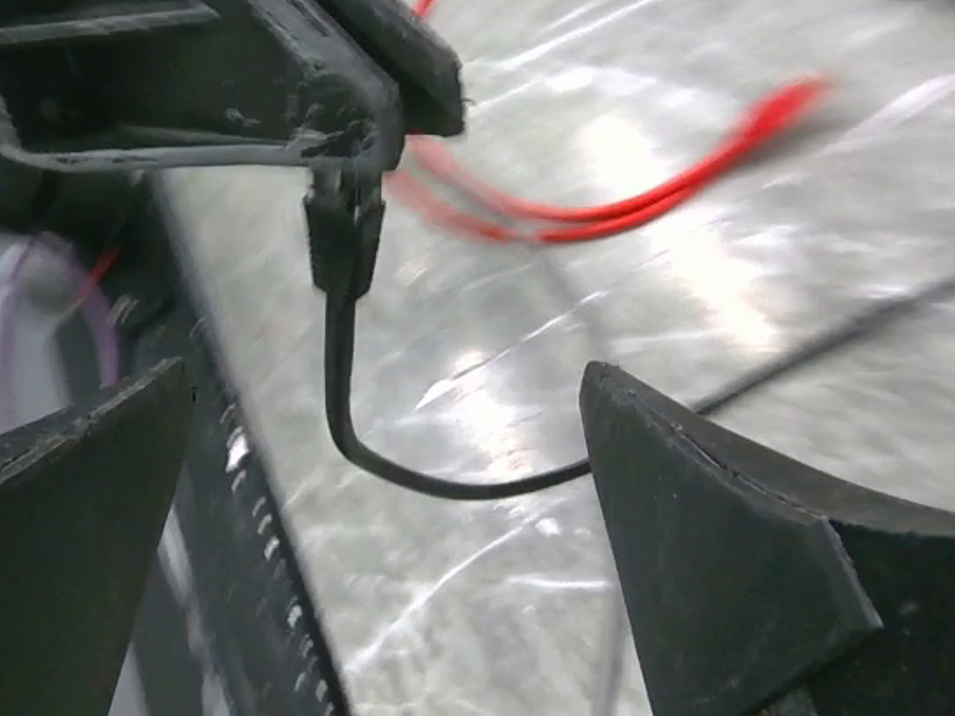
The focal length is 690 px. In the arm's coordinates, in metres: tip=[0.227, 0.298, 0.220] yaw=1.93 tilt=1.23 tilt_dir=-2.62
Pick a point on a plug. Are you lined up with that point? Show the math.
Plug: at (343, 233)
Spot straight below the gripper: (591, 455)
Error right in the image ≈ 0.006 m (measured parallel to the ground, though from here the point appears left of the landing spot)
Error up in the image ≈ 0.021 m
Image right, in the arm's axes = (cos(yaw), sin(yaw)) = (cos(1.93), sin(1.93)) = (-0.352, 0.936)
Image up, in the arm's axes = (-sin(yaw), cos(yaw)) = (-0.936, -0.352)
Move = error right × image right + error up × image up = 0.006 × (-0.352, 0.936) + 0.021 × (-0.936, -0.352) = (-0.022, -0.002) m
Goal = tip + move = (0.227, 0.298) + (-0.022, -0.002) = (0.205, 0.296) m
Length of the move = √((-0.022)² + (-0.002)²) = 0.022 m
Lined up (within 0.02 m)? 0.022 ≥ 0.02, so no
